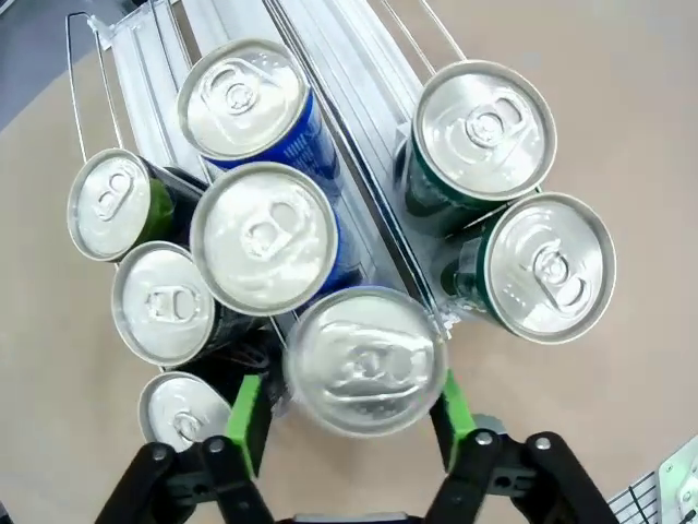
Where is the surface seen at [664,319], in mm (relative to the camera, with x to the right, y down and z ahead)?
(262, 45, 251)

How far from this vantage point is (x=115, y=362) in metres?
0.284

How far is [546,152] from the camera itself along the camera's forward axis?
12.4 centimetres

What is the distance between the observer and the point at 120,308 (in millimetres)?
152

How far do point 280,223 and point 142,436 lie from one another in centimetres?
27.1

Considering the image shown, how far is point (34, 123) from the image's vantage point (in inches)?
11.71

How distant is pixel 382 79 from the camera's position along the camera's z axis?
0.265 meters

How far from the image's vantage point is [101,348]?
0.285m

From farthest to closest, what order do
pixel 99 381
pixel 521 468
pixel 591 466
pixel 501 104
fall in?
1. pixel 99 381
2. pixel 591 466
3. pixel 501 104
4. pixel 521 468

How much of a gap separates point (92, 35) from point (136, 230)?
0.315 metres

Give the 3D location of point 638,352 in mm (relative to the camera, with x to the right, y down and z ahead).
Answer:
(233, 71, 253)

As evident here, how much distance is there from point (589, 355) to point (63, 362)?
45.1 centimetres

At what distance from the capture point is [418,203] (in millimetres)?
193

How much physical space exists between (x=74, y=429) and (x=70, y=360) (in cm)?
7.1

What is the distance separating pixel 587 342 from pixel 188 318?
0.887 ft

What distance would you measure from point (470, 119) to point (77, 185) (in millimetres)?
175

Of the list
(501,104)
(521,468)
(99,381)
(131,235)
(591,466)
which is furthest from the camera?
(99,381)

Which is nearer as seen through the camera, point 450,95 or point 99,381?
point 450,95

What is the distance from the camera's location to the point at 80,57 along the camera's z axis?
29.4 centimetres

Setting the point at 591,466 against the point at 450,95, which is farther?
the point at 591,466

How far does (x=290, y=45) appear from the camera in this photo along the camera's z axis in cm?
27.1

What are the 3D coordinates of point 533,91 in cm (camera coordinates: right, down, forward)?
(6.6, -6.3, 12.3)

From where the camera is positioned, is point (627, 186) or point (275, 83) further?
point (627, 186)
